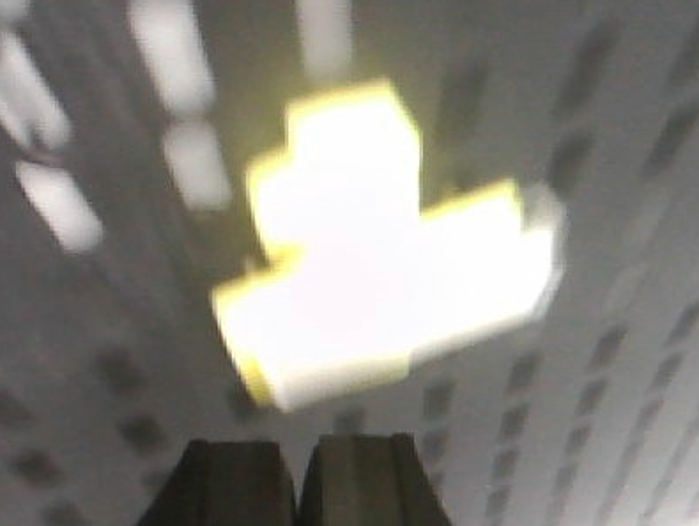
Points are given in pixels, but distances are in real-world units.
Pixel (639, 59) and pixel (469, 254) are 3.5 centimetres apart.
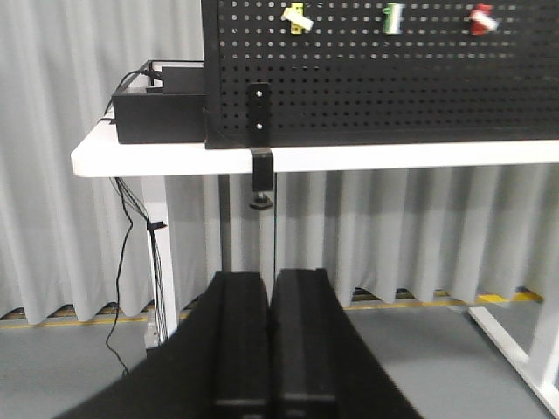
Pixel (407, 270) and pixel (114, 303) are 108.6 centimetres apart.
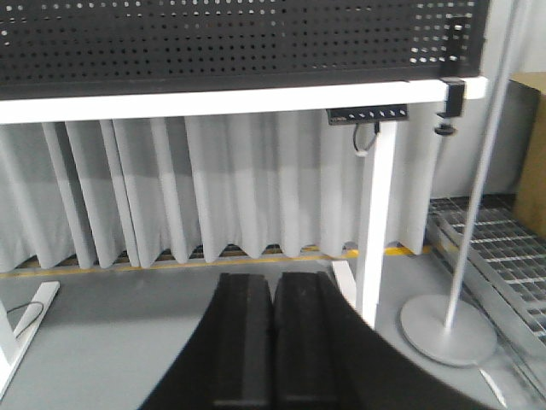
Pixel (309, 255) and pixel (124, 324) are 71.4 centimetres apart.
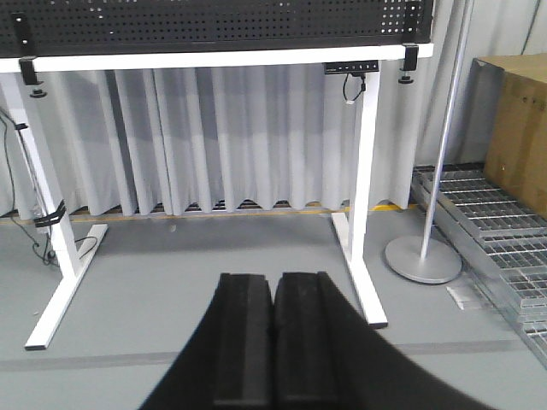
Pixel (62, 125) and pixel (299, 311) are 192.3 centimetres apart.
